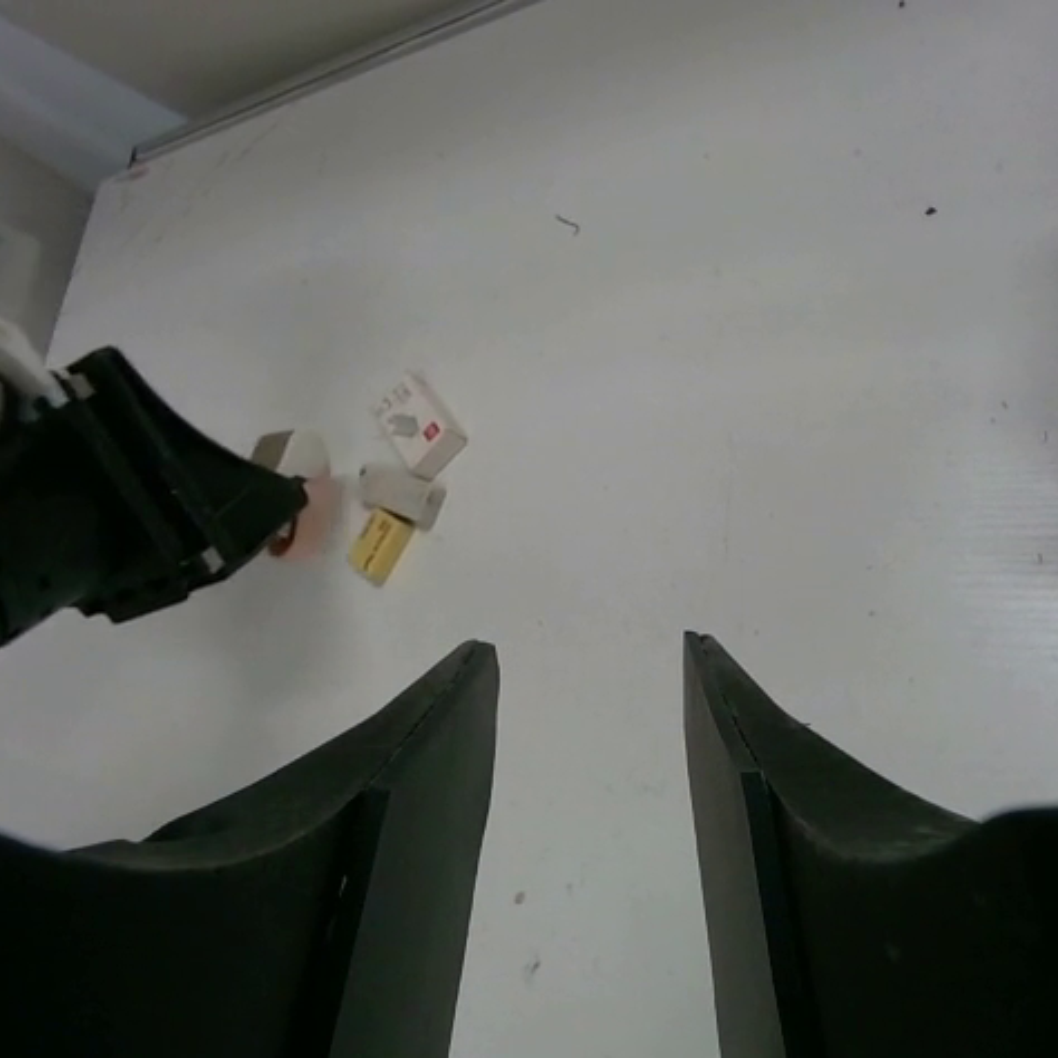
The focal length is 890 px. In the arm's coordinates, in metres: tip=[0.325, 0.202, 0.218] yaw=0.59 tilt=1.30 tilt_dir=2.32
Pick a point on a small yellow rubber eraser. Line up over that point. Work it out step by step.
Small yellow rubber eraser: at (380, 545)
Where the gripper would land: (885, 779)
Gap right in the picture ≈ -0.230 m
Gap up in the picture ≈ 0.127 m
Picture right, in the arm's axes = (cos(yaw), sin(yaw)) = (cos(0.59), sin(0.59)) = (0.831, 0.556)
Picture up, in the arm's axes = (-sin(yaw), cos(yaw)) = (-0.556, 0.831)
Move = gap right · picture right + gap up · picture up = -0.230 · (0.831, 0.556) + 0.127 · (-0.556, 0.831) = (-0.262, -0.022) m
Target = tip + move = (0.325, 0.202) + (-0.262, -0.022) = (0.063, 0.180) m
Length of the move = √((-0.262)² + (-0.022)²) = 0.263 m
Lined up before moving (within 0.02 m)? 0.263 ≥ 0.02, so no
